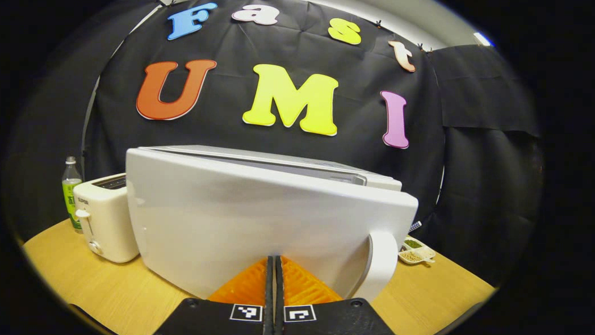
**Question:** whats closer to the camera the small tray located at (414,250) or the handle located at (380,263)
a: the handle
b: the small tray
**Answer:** a

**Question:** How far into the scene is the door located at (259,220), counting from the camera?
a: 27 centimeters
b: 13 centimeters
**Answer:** b

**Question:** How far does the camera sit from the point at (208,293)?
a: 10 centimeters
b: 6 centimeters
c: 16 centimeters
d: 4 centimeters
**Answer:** c

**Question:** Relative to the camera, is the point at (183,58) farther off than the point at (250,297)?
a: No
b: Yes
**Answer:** b

